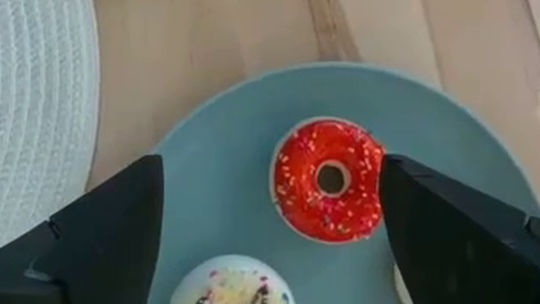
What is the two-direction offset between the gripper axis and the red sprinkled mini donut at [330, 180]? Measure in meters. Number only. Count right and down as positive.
(0.027, 0.042)
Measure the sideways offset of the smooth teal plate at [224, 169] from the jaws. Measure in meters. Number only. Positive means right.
-0.015
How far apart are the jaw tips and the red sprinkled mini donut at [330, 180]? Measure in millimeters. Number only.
89
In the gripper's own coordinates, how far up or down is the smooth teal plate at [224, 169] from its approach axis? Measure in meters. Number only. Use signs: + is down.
0.041
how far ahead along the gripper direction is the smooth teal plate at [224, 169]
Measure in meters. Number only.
0.083
